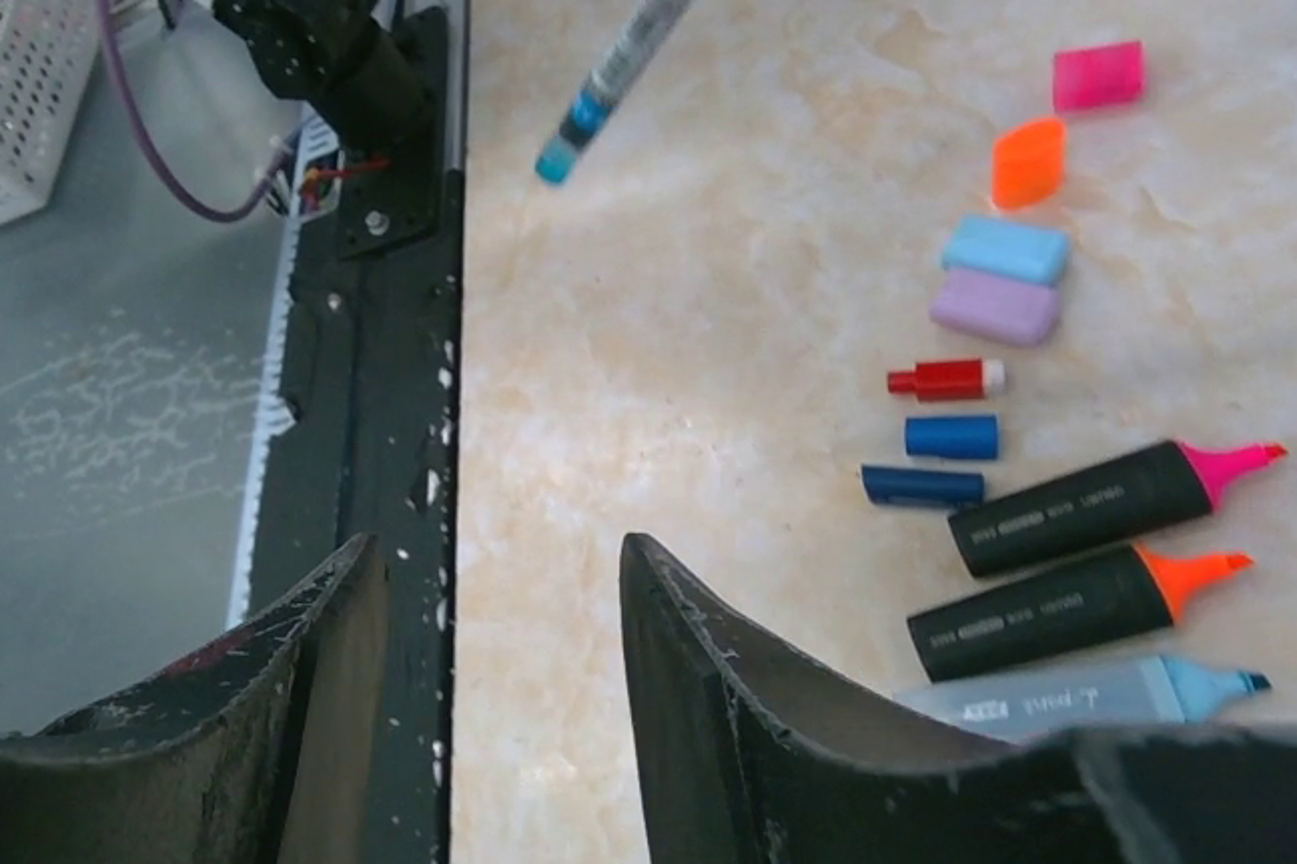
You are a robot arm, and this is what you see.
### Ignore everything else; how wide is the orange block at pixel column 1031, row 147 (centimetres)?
2.8 centimeters

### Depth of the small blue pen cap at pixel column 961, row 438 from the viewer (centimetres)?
31.3 centimeters

